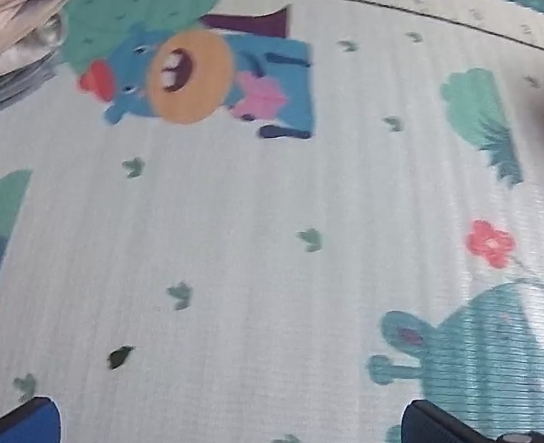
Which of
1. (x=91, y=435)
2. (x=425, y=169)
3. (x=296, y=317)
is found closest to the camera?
(x=91, y=435)

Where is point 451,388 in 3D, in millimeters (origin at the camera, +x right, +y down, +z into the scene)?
(164, 146, 445)

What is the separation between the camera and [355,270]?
496mm

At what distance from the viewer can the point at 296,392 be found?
42.5 cm

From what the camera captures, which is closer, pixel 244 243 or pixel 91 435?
pixel 91 435

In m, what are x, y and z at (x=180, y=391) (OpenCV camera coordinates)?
(-0.073, 0.137, 0.412)

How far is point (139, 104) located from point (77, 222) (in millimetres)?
165

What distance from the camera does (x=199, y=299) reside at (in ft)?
1.50

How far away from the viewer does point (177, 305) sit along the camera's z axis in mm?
453

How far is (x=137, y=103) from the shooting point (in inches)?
22.63

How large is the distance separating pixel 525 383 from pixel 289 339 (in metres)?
0.24

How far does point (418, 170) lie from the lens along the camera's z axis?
0.58 meters

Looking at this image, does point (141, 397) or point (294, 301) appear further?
point (294, 301)

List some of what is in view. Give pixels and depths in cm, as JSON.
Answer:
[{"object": "mat", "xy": [229, 220], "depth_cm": 50.7}]

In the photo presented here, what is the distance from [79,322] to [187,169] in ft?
0.62

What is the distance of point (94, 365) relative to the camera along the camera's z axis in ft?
1.35

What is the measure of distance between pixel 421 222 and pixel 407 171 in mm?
65

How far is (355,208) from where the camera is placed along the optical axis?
0.54m
